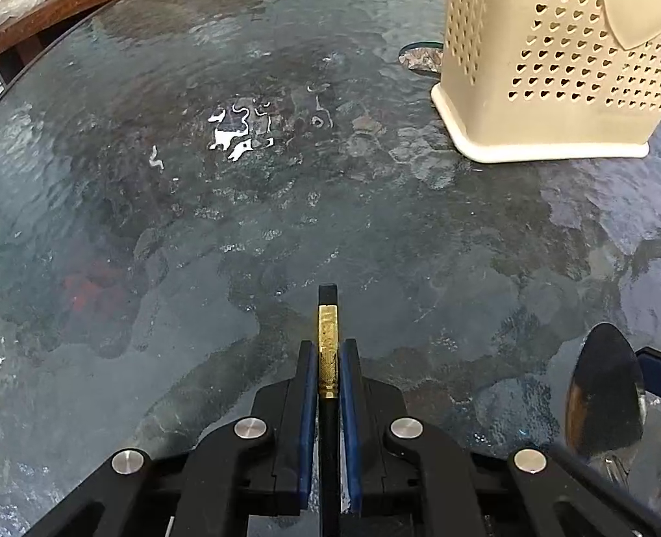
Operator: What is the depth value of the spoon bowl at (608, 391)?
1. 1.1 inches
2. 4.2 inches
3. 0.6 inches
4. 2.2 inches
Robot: 2
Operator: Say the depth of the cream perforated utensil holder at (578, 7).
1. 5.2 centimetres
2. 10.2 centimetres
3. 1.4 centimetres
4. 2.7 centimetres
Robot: 2
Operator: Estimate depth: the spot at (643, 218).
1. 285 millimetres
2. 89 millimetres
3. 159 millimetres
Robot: 3
